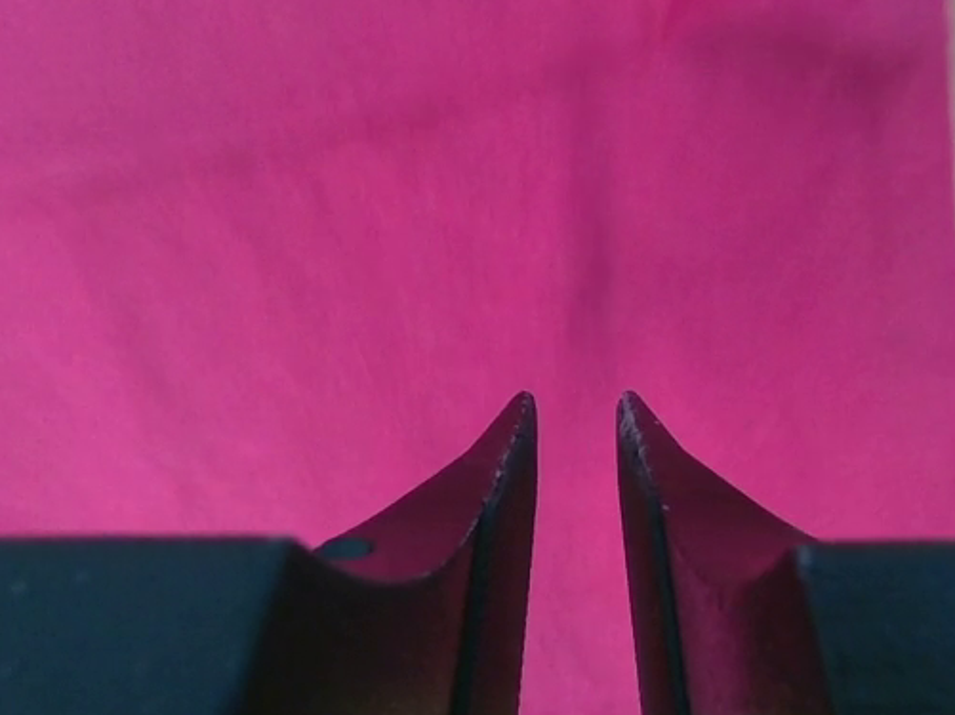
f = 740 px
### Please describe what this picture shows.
The picture shows the two dark fingers of a gripper positioned over a creased, bright pink surface that appears to be fabric.

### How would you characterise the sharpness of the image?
Somewhat soft and slightly blurry.

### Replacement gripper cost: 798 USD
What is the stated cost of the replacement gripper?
798 USD

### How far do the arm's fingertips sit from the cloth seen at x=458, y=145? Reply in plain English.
That's about 65 mm.

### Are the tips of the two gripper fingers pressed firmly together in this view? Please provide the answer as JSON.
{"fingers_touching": false, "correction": "The tips of the two gripper fingers are apart, with a visible gap between them."}

